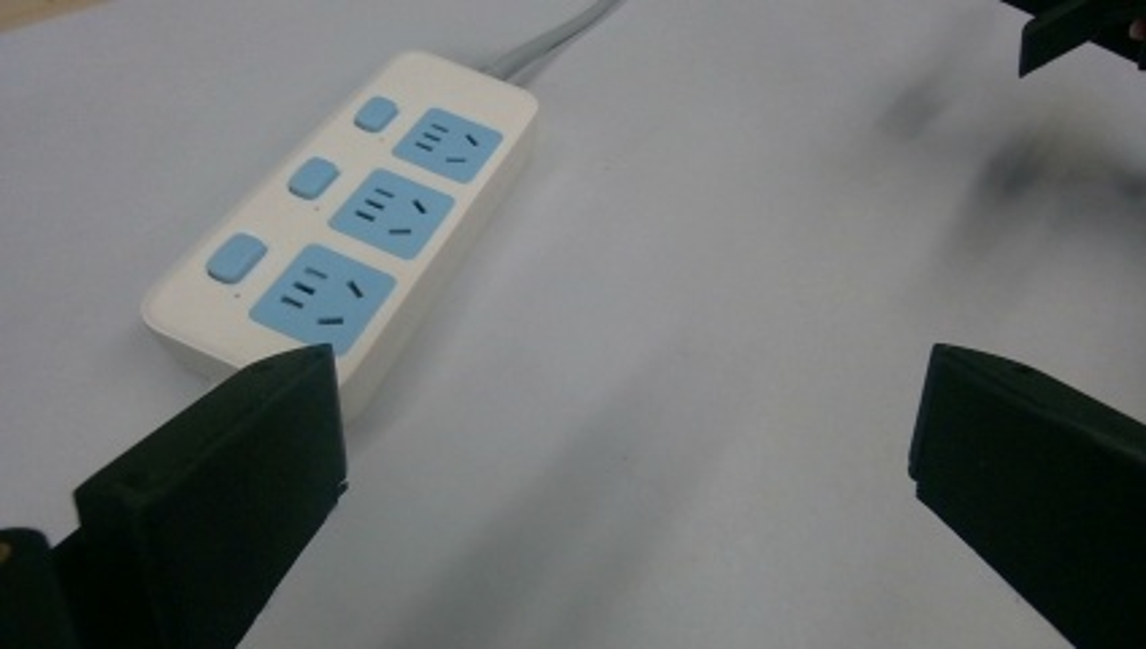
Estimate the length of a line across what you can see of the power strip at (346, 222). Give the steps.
Real size ≈ 7.3 cm
Endpoints: (273, 173), (442, 285)
Apparent size = √((442 − 273)² + (285 − 173)²) = 203 px
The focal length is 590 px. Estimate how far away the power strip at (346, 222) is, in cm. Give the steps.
Depth = focal length × real size / apparent size = 590 × 7.3 / 203 = 21.2 cm
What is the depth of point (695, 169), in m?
0.29
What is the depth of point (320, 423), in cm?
8.1
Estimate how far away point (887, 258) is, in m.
0.28
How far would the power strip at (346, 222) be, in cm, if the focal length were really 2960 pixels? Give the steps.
Depth = focal length × real size / apparent size = 2960 × 7.3 / 203 = 106.4 cm
